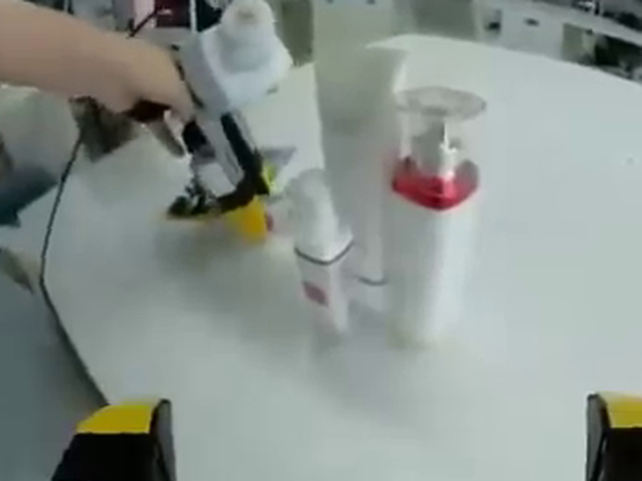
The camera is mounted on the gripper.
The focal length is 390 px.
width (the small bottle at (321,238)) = 33 mm
